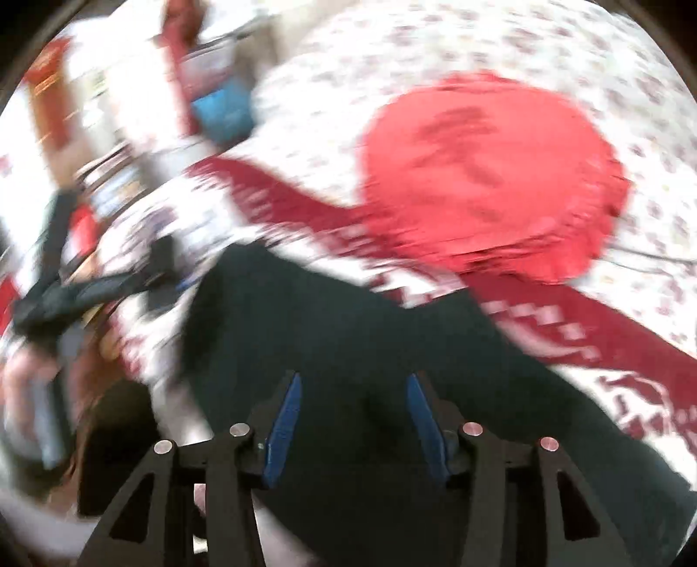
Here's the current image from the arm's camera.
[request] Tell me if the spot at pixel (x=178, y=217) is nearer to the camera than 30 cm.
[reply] No.
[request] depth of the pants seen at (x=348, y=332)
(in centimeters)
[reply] Around 21.2 cm.
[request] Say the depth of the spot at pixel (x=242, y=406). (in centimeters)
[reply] Around 20.1 cm.
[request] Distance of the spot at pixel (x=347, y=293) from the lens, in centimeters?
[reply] Around 23.6 cm.
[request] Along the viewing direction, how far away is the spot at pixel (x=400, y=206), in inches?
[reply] Around 12.9 in.
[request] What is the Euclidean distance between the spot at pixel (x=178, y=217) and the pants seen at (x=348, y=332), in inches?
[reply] Around 17.6 in.
